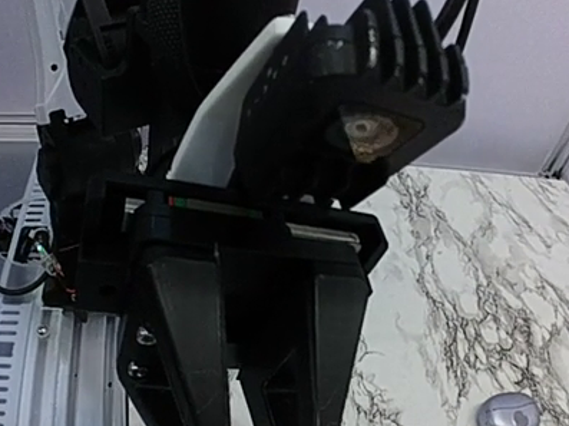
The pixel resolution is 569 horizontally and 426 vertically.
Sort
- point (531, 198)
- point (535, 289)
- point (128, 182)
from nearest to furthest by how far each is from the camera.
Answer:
point (128, 182) < point (535, 289) < point (531, 198)

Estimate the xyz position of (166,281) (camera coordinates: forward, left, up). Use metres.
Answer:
(0.123, 0.030, -0.017)

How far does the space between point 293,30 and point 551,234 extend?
67.8 cm

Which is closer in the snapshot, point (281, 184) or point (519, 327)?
point (281, 184)

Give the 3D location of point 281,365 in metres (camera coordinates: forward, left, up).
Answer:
(0.151, 0.001, -0.048)

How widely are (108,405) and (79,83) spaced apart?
0.816 feet

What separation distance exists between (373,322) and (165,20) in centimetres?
37.4

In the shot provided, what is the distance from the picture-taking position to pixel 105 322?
0.41m

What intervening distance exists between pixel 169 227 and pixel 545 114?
0.82 m

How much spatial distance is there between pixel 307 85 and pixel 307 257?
6.9 centimetres

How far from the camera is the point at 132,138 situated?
393 mm

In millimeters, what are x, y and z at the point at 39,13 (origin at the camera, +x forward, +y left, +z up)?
(334, 193, 155)

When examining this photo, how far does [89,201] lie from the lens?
0.458ft

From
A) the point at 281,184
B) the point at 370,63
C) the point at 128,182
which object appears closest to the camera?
the point at 370,63

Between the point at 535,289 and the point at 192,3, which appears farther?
the point at 535,289

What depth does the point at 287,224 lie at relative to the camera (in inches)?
6.01

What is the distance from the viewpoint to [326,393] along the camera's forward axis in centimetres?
12.7

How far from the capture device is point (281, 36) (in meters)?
0.10

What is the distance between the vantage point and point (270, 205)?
0.15 meters

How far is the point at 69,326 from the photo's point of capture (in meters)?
0.40

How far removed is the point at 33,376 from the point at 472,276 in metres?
0.47

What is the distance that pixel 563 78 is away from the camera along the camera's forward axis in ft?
2.38

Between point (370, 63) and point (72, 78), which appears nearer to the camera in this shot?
point (370, 63)
